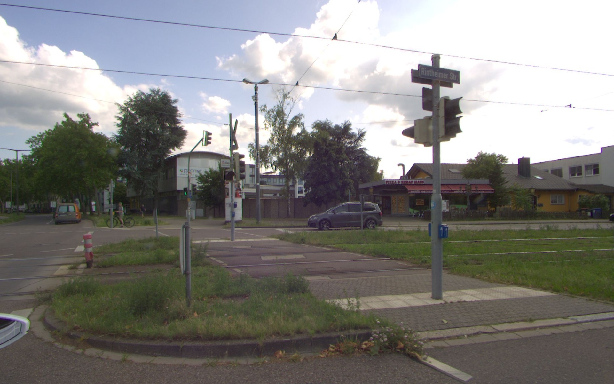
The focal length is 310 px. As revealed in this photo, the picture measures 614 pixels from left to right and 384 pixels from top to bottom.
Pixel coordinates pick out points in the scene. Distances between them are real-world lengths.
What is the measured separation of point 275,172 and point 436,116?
29.8 m

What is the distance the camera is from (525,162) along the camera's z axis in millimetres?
43115

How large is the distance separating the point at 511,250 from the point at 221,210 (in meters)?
36.1

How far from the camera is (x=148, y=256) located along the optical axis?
8735mm

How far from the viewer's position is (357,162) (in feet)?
194

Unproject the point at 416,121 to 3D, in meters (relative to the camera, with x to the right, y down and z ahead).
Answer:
(1.78, -1.21, 5.13)

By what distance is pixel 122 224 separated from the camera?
23.1 m

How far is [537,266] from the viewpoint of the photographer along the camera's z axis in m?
7.24

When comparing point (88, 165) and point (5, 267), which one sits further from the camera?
point (88, 165)

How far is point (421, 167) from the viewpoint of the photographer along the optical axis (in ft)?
148

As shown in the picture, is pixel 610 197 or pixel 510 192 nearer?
pixel 510 192

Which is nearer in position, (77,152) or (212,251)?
(212,251)

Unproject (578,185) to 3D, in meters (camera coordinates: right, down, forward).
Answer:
(35.86, -1.57, 41.57)

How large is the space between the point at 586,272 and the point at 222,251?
31.0 ft

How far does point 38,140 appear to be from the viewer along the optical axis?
55.4 metres

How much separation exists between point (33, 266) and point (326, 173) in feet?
78.2

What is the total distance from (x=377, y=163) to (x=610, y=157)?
37.7 meters

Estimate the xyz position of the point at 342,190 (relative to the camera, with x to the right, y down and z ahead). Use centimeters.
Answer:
(346, -71, 3114)

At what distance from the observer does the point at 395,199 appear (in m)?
35.9

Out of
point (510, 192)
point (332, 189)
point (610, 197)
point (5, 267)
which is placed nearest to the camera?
point (5, 267)

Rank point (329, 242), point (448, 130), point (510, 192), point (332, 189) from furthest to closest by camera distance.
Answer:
point (510, 192)
point (332, 189)
point (329, 242)
point (448, 130)

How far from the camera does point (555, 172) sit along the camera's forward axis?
53435mm

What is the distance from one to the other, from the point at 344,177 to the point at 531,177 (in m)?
29.3
